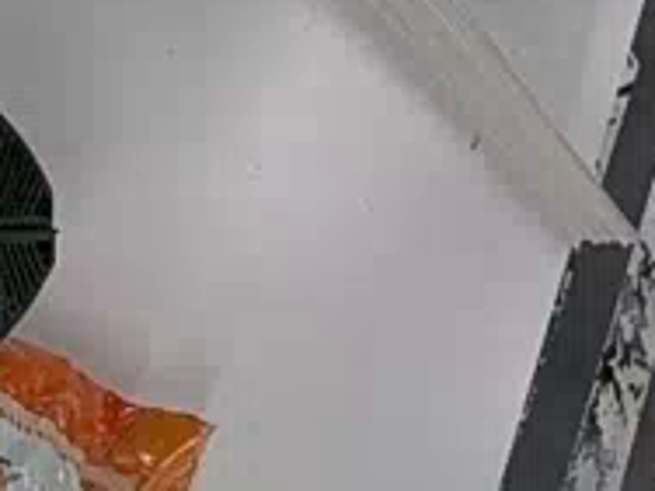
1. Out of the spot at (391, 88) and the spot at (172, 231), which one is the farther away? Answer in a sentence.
My answer is the spot at (391, 88).
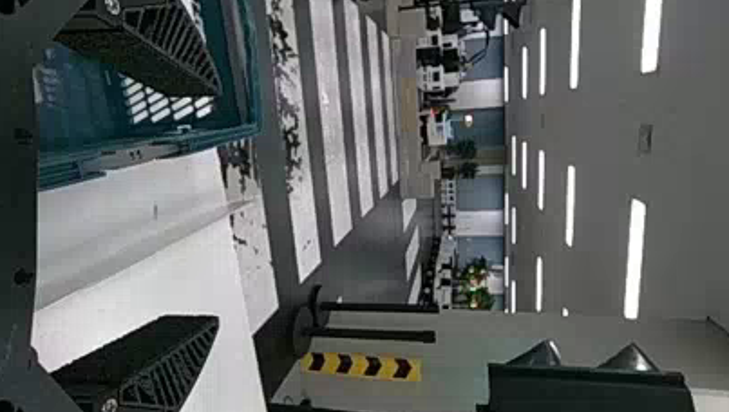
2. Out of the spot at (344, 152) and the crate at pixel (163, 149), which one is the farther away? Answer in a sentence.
My answer is the spot at (344, 152).
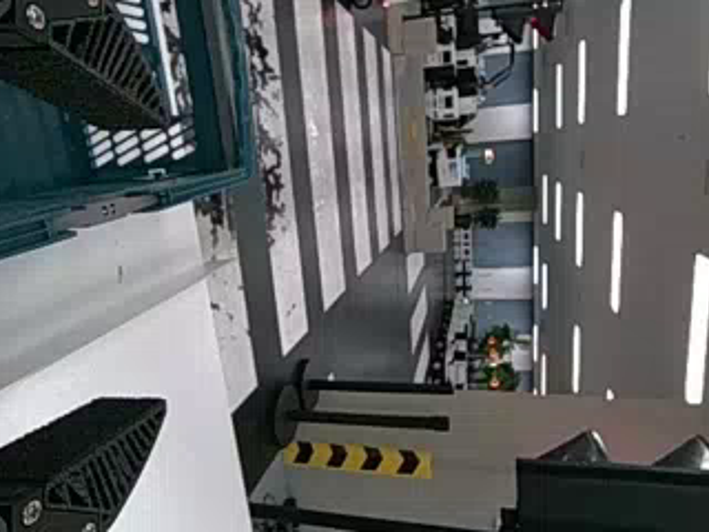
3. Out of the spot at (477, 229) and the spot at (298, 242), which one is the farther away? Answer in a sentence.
My answer is the spot at (477, 229).
